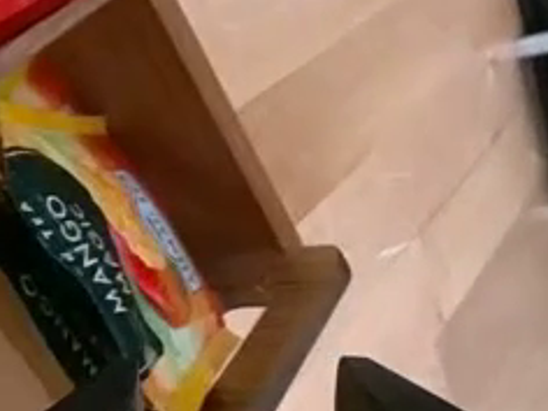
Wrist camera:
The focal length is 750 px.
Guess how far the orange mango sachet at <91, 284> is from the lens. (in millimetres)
123 mm
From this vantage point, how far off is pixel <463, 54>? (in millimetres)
405 mm
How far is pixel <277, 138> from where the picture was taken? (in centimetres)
27.1 cm
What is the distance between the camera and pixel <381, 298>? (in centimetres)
31.9 cm
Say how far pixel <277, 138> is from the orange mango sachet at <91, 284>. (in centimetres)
15.5 cm
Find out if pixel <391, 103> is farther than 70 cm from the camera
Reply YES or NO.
NO
